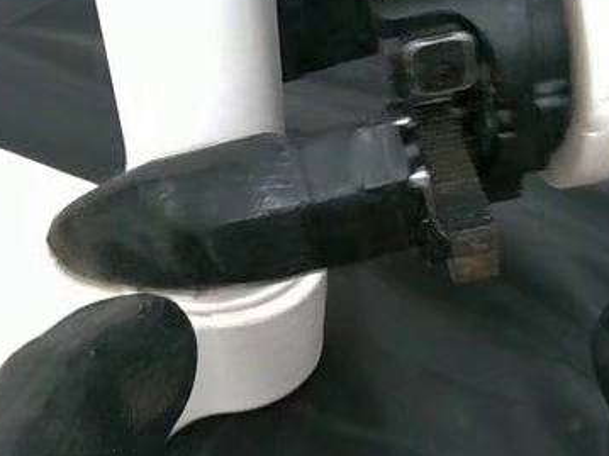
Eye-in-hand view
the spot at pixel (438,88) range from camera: 123 millimeters
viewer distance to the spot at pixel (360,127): 124 millimeters
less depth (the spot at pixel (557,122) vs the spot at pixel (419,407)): the spot at pixel (557,122)
